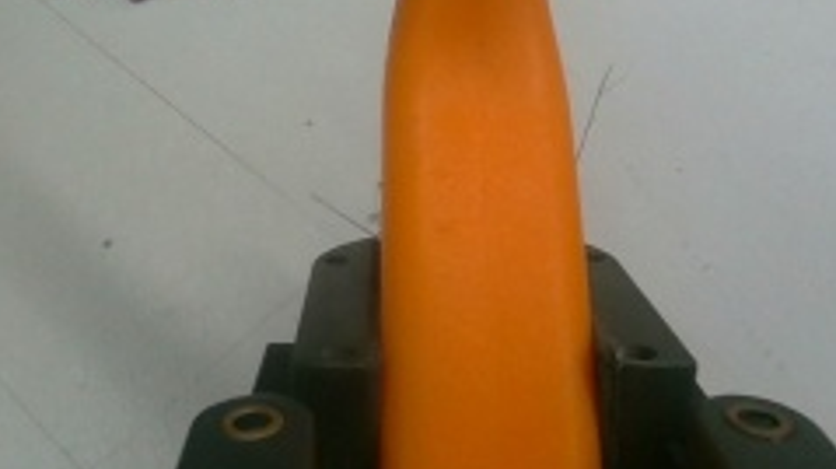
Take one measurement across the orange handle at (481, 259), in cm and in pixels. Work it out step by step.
True size: about 2.3 cm
Endpoints: (383, 259), (582, 259)
Size in pixels = 582 - 383 = 199 px
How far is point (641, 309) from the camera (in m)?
0.09
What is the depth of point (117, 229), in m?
0.22
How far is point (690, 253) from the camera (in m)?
0.23
